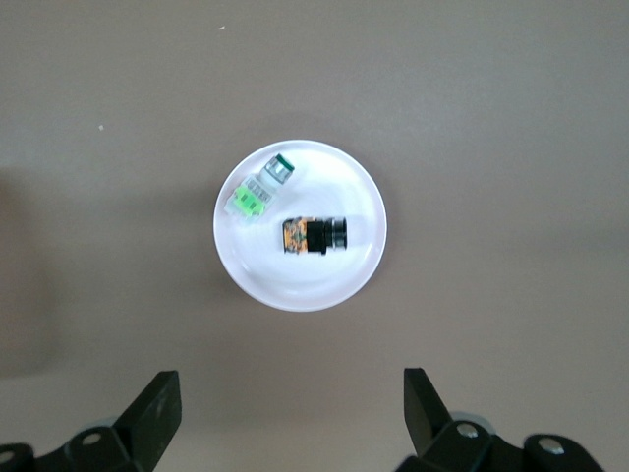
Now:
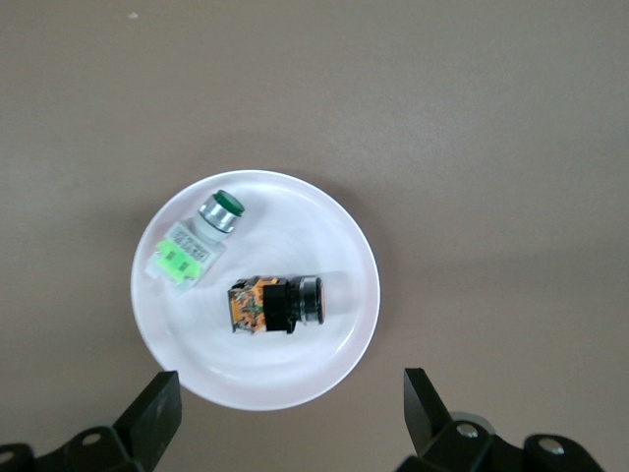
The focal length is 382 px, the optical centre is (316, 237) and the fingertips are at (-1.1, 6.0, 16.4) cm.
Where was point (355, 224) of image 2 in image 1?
[372, 182]
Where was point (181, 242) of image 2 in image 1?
[252, 188]
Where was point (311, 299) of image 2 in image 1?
[339, 232]
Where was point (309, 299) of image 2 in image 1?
[338, 232]
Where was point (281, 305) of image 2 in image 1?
[319, 235]
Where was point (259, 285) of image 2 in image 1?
[303, 221]
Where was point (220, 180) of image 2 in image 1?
[279, 146]
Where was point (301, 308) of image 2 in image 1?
[332, 237]
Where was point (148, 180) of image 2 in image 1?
[227, 145]
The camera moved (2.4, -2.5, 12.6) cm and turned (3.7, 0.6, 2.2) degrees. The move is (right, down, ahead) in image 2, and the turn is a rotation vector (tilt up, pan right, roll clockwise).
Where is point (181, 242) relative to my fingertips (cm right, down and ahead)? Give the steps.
Match in image 1: (252, 188)
Lens distortion: small
Corrected for the turn = (252, 188) rotated by (-3.7, -0.6, -2.2) degrees = (247, 215)
Shift in x = 247 - 181 = 66 px
Pixels from centre = 247 - 316 = -69 px
Depth = (focal length · move right - pixels from centre · move ahead) / shift = (382 · 2.4 - (-69) · 12.6) / 66 = (916.8 - (-869.4)) / 66 = 1786.2 / 66 = 27.1 cm
Right of the camera = (x - centre x) · depth / focal length = (181 - 316) · 27.1 / 382 = -9.6 cm
Down from the camera = (y - centre y) · depth / focal length = (242 - 237) · 27.1 / 382 = 0.4 cm
From the fingertips = (right, down, depth) - fingertips = (-9.6, 0.4, 27.1) - (-1.1, 6.0, 16.4) = (-8.5, -5.6, 10.7) cm
Between the fingers? no
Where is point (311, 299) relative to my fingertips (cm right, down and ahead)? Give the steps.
Match in image 1: (339, 232)
Lens distortion: small
Corrected for the turn = (339, 232) rotated by (-3.7, -0.6, -2.2) degrees = (335, 256)
Shift in y = 256 - 299 = -43 px
Pixels from centre = 256 - 237 = 19 px
Depth = (focal length · move down - pixels from centre · move ahead) / shift = (382 · (-2.5) - 19 · 12.6) / (-43) = (-955 - 239.4) / (-43) = -1194.4 / (-43) = 27.8 cm
Right of the camera = (x - centre x) · depth / focal length = (311 - 316) · 27.8 / 382 = -0.4 cm
Down from the camera = (y - centre y) · depth / focal length = (299 - 237) · 27.8 / 382 = 4.5 cm
From the fingertips = (right, down, depth) - fingertips = (-0.4, 4.5, 27.8) - (-1.1, 6.0, 16.4) = (0.7, -1.5, 11.4) cm
Between the fingers? no
